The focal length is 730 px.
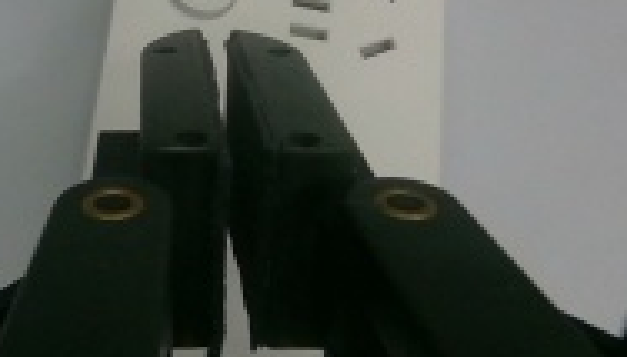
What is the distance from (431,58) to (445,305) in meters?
0.093

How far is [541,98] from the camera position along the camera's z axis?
20.0 cm

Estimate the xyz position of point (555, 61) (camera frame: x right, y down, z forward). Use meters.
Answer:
(0.061, -0.031, 0.204)

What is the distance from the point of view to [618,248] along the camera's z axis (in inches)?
7.70

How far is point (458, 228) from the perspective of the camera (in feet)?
0.251

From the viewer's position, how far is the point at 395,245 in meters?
0.073

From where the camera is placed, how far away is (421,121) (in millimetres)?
147

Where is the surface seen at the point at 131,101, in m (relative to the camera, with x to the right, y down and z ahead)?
(-0.033, -0.014, 0.129)

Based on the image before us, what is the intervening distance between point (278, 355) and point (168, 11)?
0.066 metres

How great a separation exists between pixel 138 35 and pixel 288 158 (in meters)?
0.065

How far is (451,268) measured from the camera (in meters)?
0.071

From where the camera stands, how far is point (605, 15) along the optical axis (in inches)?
8.38

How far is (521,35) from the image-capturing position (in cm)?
20.3

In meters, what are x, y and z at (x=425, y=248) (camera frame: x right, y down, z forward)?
(0.010, 0.006, 0.073)

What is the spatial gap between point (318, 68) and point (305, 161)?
0.213 feet

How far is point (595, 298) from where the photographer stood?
0.190m
